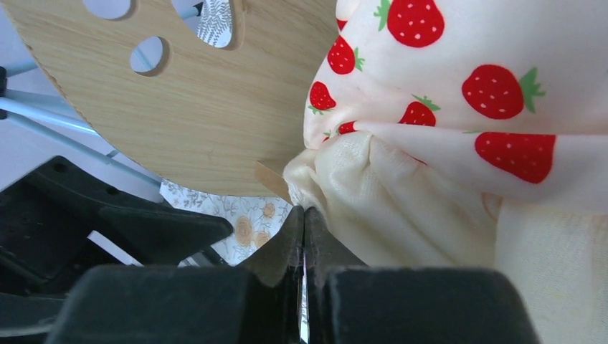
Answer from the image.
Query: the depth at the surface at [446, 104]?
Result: Approx. 9.4 centimeters.
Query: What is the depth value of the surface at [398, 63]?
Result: Approx. 9.7 centimeters.
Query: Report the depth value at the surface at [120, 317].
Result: Approx. 3.0 centimeters.
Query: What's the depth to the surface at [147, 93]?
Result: Approx. 13.4 centimeters.
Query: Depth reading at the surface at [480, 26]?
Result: Approx. 7.2 centimeters.
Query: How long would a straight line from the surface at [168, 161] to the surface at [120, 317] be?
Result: Approx. 13.6 centimeters.
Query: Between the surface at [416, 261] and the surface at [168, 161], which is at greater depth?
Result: The surface at [168, 161].
